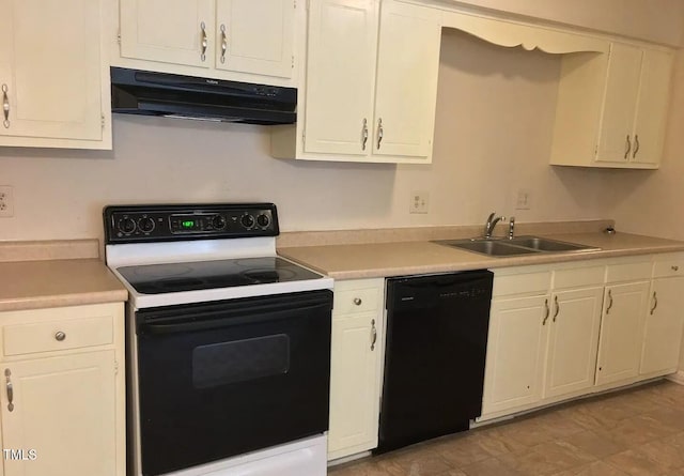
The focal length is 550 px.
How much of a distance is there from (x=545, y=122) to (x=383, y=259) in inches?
68.5

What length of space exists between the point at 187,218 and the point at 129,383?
76cm

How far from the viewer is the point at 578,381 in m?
3.20

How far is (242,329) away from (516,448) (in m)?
1.59

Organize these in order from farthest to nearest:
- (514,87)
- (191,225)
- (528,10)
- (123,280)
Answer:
(514,87) → (528,10) → (191,225) → (123,280)

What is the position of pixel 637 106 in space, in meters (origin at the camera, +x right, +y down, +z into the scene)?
(1.86, -0.83, 3.50)

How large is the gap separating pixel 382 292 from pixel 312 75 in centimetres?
100

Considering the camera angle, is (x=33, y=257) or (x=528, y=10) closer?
(x=33, y=257)

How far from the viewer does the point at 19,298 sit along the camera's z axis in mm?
1761

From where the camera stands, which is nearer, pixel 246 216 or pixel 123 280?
pixel 123 280

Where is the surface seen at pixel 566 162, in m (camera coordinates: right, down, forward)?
(1.46, -0.49, 3.59)

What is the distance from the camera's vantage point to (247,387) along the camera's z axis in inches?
82.4

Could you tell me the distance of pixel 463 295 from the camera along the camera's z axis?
2623 millimetres

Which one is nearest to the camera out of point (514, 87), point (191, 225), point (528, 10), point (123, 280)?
point (123, 280)

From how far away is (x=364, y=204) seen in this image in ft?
10.00

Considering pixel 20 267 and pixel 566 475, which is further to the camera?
pixel 566 475

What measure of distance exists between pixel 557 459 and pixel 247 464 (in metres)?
1.51

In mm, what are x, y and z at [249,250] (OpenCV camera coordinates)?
(-440, 61, 2637)

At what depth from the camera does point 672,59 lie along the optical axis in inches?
141

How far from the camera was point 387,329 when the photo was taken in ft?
8.07

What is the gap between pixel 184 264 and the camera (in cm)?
238

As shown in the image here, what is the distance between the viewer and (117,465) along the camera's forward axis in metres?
2.01

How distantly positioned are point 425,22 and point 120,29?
4.60 feet
